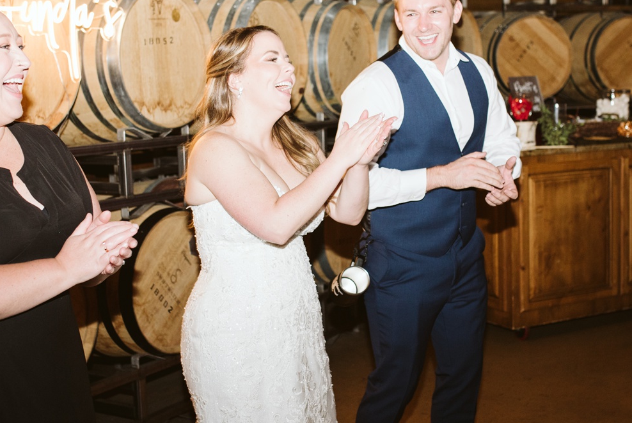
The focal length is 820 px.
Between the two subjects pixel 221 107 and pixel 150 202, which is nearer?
pixel 221 107

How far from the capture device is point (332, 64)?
13.4 ft

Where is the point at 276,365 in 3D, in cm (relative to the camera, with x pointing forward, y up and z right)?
(203, -38, -10)

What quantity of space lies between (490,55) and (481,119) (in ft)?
9.67

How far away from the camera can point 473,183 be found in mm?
2281

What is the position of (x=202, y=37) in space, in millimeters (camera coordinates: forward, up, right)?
(3371, 720, -468)

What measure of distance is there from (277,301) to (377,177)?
0.53m

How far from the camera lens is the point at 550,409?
3647 millimetres

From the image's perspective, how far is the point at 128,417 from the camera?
351 cm

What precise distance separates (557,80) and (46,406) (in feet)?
15.3

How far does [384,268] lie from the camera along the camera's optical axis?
8.01 feet

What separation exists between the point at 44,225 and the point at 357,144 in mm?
700

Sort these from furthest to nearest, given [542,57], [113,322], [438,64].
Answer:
[542,57] > [113,322] > [438,64]

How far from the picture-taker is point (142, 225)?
3288 millimetres

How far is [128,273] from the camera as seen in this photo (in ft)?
10.5

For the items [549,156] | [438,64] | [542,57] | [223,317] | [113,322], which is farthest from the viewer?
[542,57]

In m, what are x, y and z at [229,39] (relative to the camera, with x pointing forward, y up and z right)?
(2.13, 0.45, -0.23)

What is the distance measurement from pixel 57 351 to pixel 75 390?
99 mm

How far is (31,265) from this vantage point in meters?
1.60

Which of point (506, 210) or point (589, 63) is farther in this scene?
point (589, 63)

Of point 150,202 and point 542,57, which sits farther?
point 542,57

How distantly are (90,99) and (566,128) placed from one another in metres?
2.79

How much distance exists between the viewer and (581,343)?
4.55m
